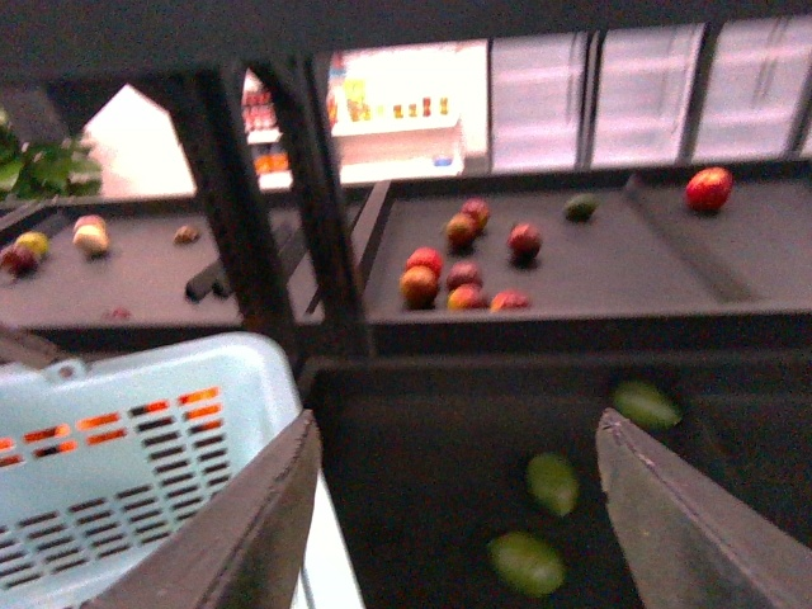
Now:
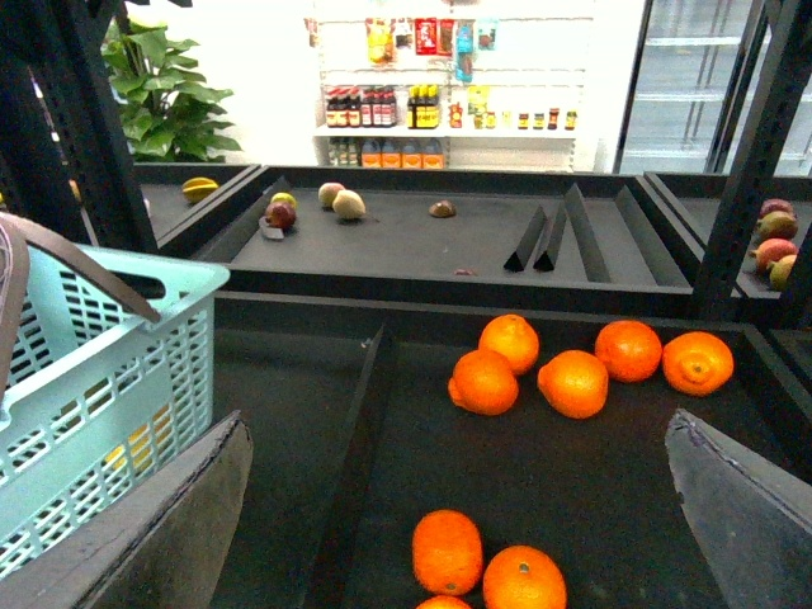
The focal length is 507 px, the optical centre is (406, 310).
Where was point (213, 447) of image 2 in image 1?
on the gripper
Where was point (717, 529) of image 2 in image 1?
on the gripper
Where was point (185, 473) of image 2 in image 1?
on the gripper
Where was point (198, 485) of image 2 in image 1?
on the gripper
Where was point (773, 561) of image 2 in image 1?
on the gripper
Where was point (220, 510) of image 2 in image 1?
on the gripper
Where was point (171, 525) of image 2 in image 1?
on the gripper
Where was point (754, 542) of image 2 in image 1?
on the gripper
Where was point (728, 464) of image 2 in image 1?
on the gripper
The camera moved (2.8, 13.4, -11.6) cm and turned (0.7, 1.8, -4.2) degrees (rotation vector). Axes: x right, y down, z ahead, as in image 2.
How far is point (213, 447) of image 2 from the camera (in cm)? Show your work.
Same point in image 1: it moves with the camera, so can't triangulate
Depth by eye ≈ 8.5 cm
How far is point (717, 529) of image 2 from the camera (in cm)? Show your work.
Same point in image 1: it moves with the camera, so can't triangulate
Depth by eye ≈ 8.4 cm
